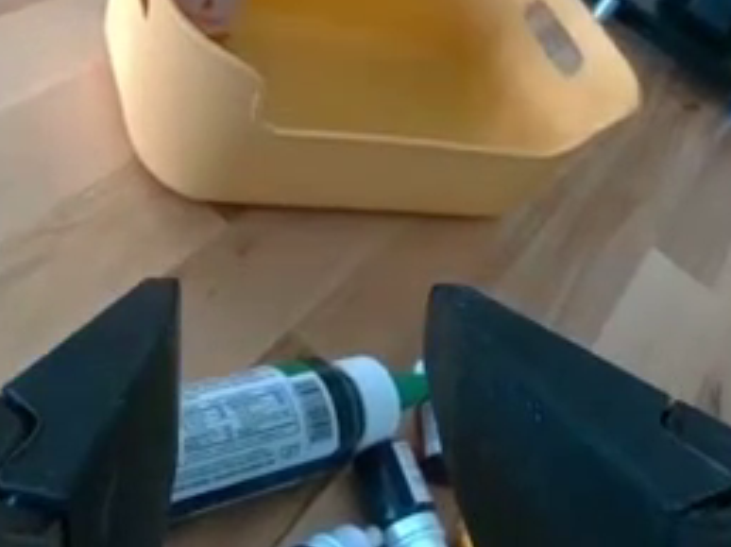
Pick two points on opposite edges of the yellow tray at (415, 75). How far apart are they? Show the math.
Actual size ≈ 21.5 cm
Opposite edges: (109, 10), (632, 77)
Size in the image = √((632 - 109)² + (77 - 10)²) = 527 px
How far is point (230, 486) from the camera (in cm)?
25.1
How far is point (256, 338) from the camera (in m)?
0.320
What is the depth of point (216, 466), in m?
0.247
